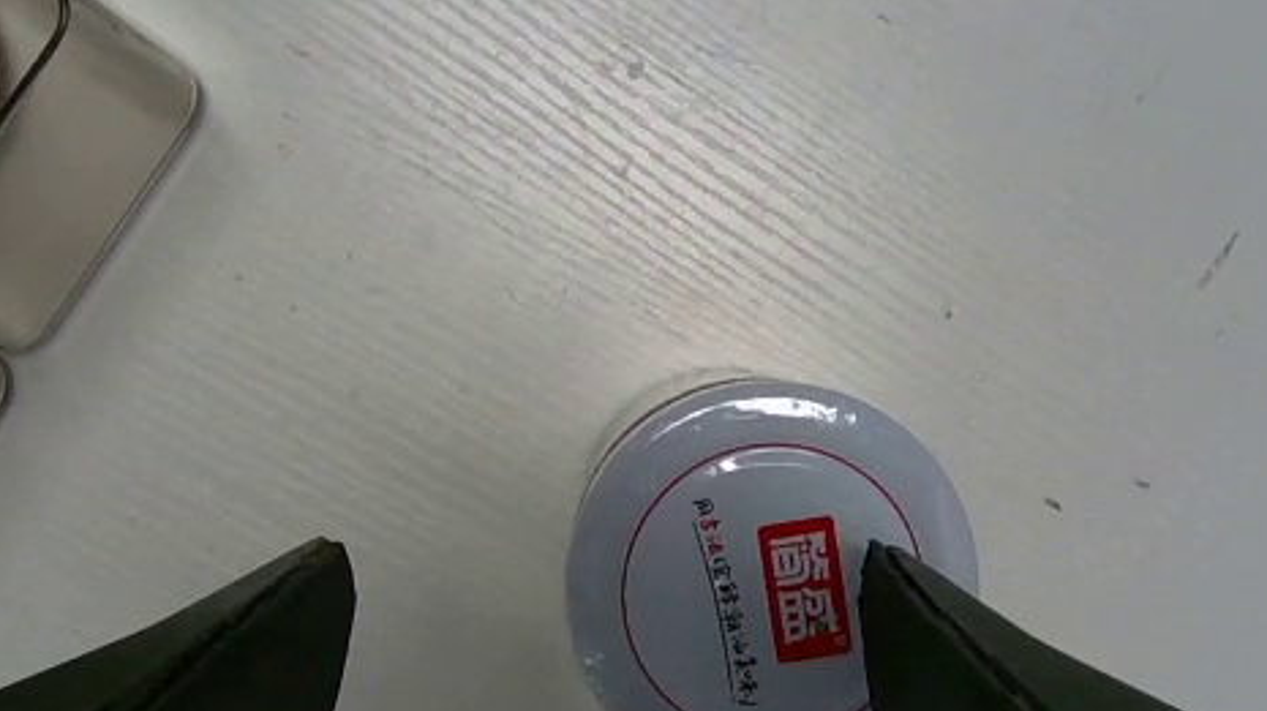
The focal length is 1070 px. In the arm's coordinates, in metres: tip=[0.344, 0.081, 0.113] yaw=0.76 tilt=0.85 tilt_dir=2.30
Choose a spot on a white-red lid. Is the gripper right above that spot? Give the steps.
White-red lid: pixel (731, 516)
Where the gripper would land: (604, 563)
Gap right in the image: about 0.018 m
Gap up in the image: about 0.006 m
Image right, in the arm's axes = (cos(yaw), sin(yaw)) = (cos(0.76), sin(0.76)) = (0.725, 0.689)
Image up, in the arm's axes = (-sin(yaw), cos(yaw)) = (-0.689, 0.725)
Move = gap right * image right + gap up * image up = 0.018 * (0.725, 0.689) + 0.006 * (-0.689, 0.725) = (0.009, 0.017) m
New position = tip + move = (0.344, 0.081) + (0.009, 0.017) = (0.353, 0.098) m
Length of the move = sqrt(0.009^2 + 0.017^2) = 0.019 m
Lined up (within 0.02 m)? 0.019 < 0.02, so yes
